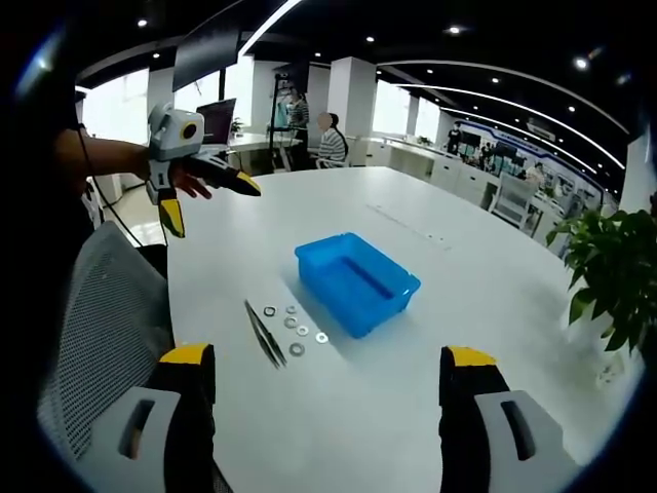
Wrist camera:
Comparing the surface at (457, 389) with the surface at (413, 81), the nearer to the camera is the surface at (457, 389).
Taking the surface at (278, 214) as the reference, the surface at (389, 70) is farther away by 115.1 inches.
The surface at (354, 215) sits 23.5 inches from the camera.
